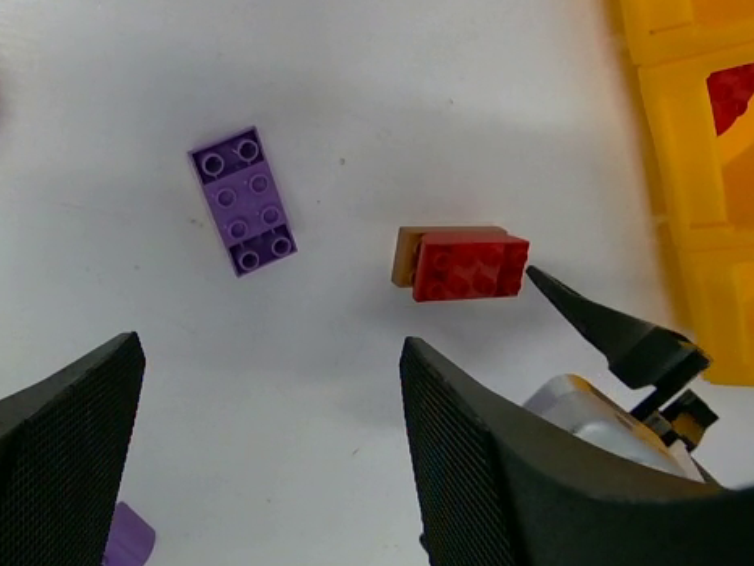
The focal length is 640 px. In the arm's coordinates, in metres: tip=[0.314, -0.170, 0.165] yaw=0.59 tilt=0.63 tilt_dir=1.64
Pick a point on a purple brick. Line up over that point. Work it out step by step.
Purple brick: at (245, 201)
Going straight down, the gripper lands at: (165, 198)
Offset right in the picture ≈ 0.032 m
Offset up in the picture ≈ 0.000 m
Picture right, in the arm's axes = (cos(yaw), sin(yaw)) = (cos(0.59), sin(0.59)) = (0.831, 0.556)
Picture up, in the arm's axes = (-sin(yaw), cos(yaw)) = (-0.556, 0.831)
Move = offset right × picture right + offset up × picture up = 0.032 × (0.831, 0.556) + 0.000 × (-0.556, 0.831) = (0.027, 0.018) m
New position = tip + move = (0.314, -0.170) + (0.027, 0.018) = (0.341, -0.152) m
Distance to move = √(0.027² + 0.018²) = 0.032 m
Lined up already (within 0.02 m)? 0.032 ≥ 0.02, so no
